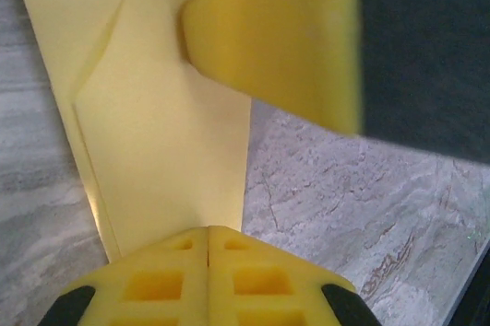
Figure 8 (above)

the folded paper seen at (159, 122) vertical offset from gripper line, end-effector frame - Up by 0.035m
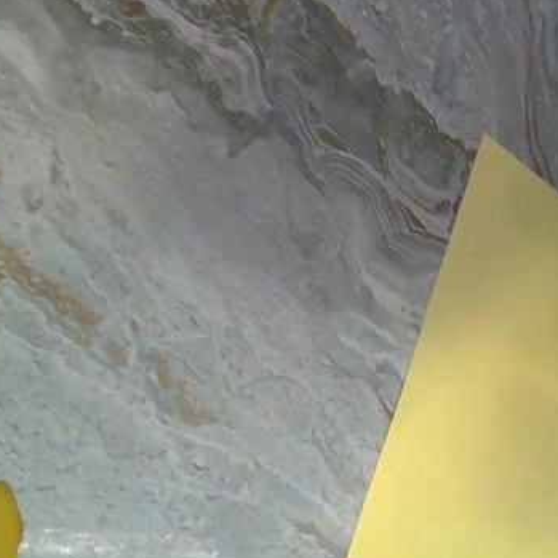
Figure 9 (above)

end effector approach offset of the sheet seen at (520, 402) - 0.193m
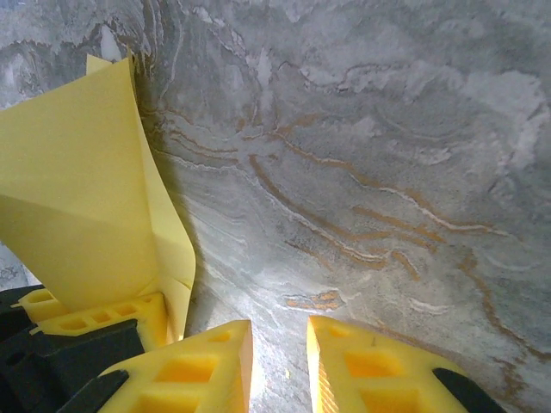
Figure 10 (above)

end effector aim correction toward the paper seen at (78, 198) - Left by 0.085m and up by 0.014m
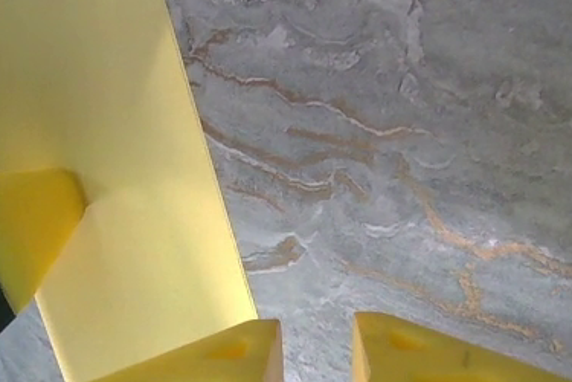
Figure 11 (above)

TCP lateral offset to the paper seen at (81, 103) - Left by 0.070m
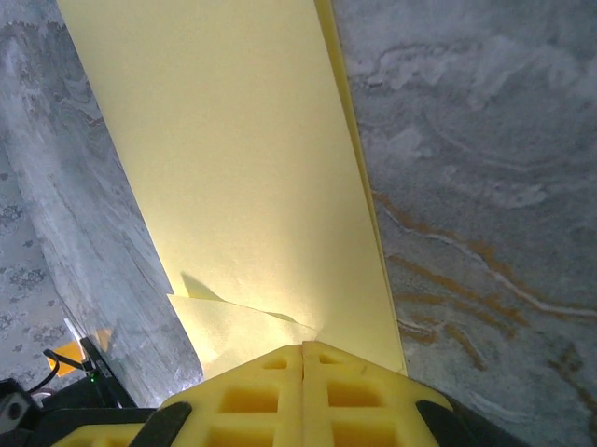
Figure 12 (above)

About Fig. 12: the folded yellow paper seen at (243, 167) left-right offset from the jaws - Left by 0.015m
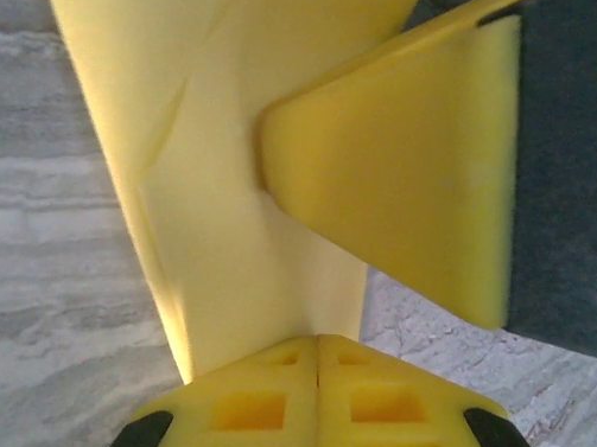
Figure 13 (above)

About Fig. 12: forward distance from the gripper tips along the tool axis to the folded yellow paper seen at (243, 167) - 0.017m
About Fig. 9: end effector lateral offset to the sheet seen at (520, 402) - Right by 0.099m
